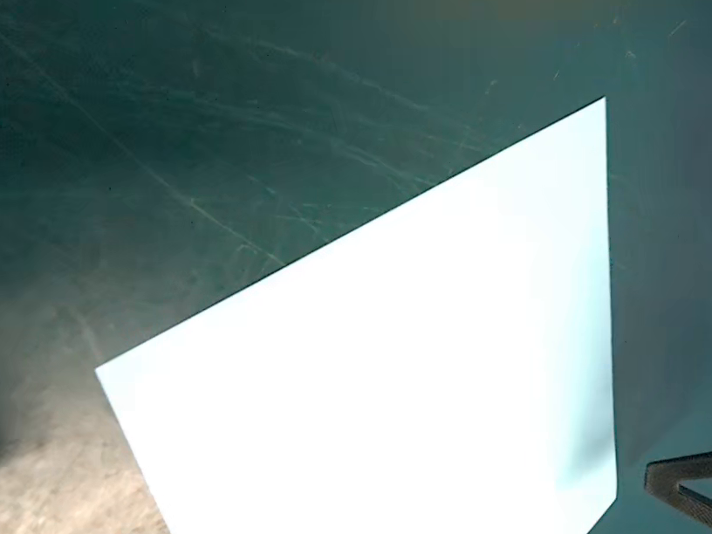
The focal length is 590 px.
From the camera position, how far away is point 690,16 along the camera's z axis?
0.768 feet

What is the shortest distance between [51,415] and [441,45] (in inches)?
4.93

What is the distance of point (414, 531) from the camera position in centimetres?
20.2

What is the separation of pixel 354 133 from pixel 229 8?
1.65 inches

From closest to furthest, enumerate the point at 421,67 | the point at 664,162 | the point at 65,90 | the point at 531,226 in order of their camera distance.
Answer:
the point at 65,90 < the point at 421,67 < the point at 531,226 < the point at 664,162

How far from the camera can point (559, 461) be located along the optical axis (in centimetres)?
25.2

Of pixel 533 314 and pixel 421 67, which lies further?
pixel 533 314

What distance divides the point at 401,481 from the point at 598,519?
15.3 centimetres

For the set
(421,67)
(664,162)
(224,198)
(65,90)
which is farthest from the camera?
(664,162)

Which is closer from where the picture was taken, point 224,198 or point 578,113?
point 224,198

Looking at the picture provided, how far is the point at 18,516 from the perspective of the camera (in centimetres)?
12.3

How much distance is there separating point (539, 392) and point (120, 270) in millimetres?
166

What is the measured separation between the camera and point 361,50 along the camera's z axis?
0.470 ft

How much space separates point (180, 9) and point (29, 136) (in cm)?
3.6

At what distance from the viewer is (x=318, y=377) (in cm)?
16.0

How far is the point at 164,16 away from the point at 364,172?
0.197 feet

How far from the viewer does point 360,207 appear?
156mm

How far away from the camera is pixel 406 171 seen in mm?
162

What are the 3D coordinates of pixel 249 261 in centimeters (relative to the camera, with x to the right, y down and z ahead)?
(-2.5, -0.1, 13.9)

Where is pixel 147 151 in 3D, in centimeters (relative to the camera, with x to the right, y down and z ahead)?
(-4.2, -2.2, 11.9)

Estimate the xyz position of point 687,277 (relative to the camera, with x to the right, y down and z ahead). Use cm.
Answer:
(16.8, 0.5, 29.1)

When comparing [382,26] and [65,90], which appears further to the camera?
[382,26]

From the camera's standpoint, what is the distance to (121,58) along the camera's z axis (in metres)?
0.11
